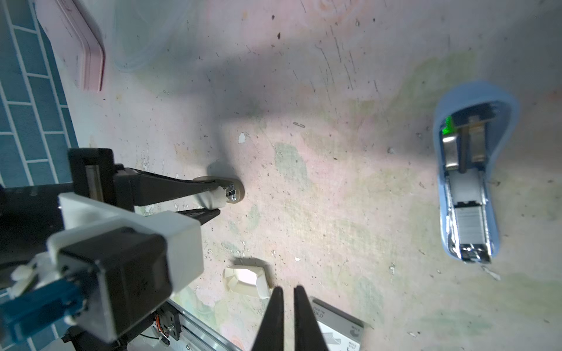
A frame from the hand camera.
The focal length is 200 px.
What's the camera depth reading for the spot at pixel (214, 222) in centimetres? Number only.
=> 27.6
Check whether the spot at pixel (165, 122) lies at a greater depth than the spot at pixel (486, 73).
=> Yes
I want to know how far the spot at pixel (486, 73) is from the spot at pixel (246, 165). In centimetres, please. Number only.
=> 19.9
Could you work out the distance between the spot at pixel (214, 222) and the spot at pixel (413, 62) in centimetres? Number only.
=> 26.5
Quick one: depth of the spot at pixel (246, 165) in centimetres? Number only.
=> 22.4
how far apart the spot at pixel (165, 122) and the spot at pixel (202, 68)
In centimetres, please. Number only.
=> 10.5
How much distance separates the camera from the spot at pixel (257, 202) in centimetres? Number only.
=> 22.6
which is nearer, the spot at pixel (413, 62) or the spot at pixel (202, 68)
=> spot at pixel (413, 62)
